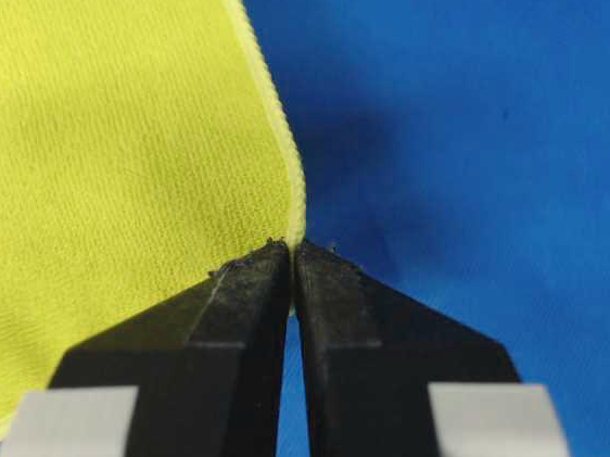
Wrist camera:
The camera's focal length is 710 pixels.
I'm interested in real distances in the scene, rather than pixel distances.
Kindly provide the distance between the spot at pixel (79,140) and the spot at pixel (448,96).

110mm

What's the depth of the spot at pixel (79,140) in this frame?

176mm

For the log: distance between the spot at pixel (414,155) and the spot at pixel (468,370)?

142mm

Give me the range from the camera to the spot at pixel (342,131).

217mm

Say how far the spot at pixel (342,131) is from the spot at pixel (511,146).

52mm

What's the camera's distance to the spot at pixel (597,23)?

220mm

